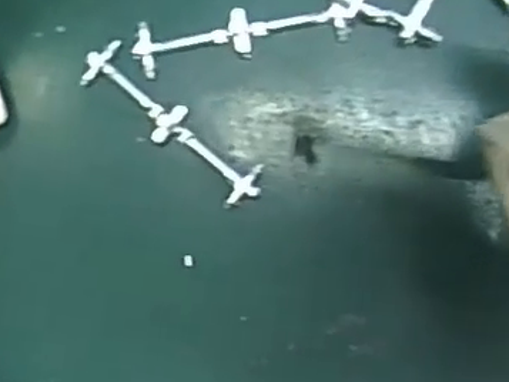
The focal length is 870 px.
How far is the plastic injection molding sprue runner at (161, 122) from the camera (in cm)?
28.8
